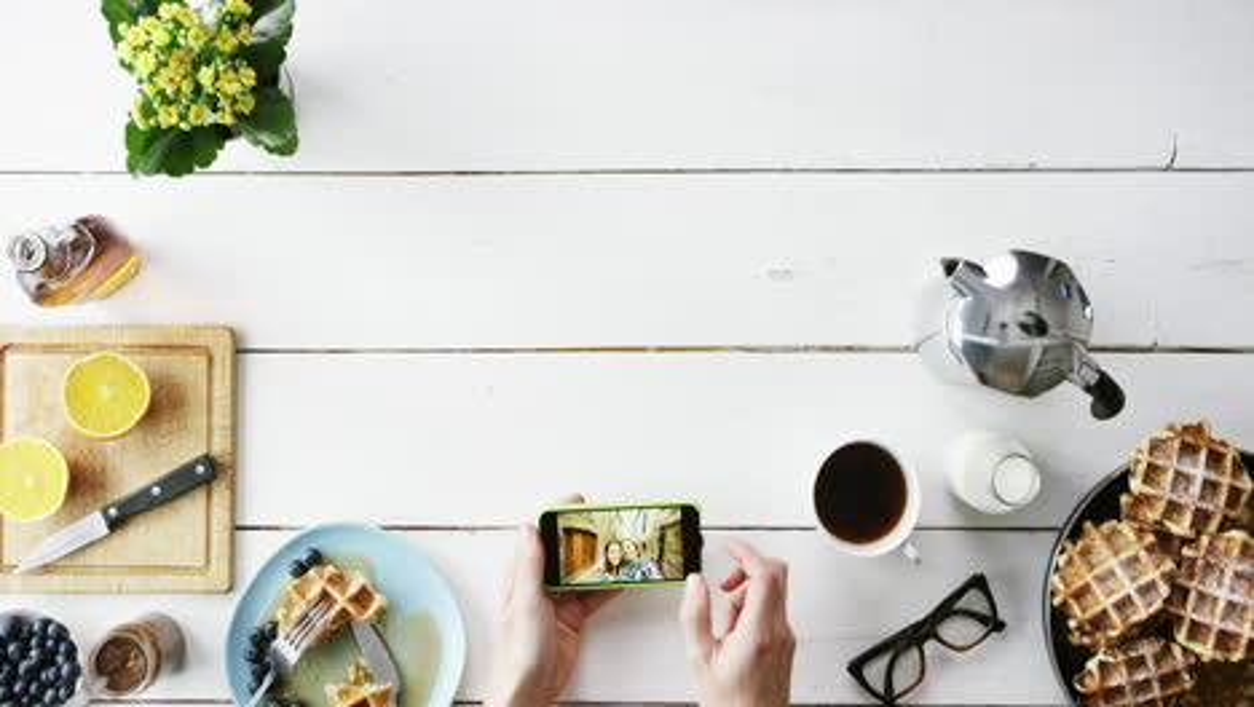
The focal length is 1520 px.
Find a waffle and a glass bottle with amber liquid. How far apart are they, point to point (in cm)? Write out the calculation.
Waffle: at (1110, 582), depth ≈ 119.0 cm
Glass bottle with amber liquid: at (73, 261), depth ≈ 126.1 cm
Difference across the image ≈ 87.7 cm
Depth difference = 126.1 - 119.0 = 7.1 cm
Straight-line distance = √(difference across the image² + depth difference²) = √(87.7² + 7.1²) = 88.0 cm
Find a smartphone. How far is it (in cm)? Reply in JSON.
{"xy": [620, 544], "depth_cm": 123.9}
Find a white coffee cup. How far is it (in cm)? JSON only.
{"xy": [898, 526], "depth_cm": 124.4}
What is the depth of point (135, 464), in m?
1.30
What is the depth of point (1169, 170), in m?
1.31
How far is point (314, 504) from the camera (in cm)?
131.2
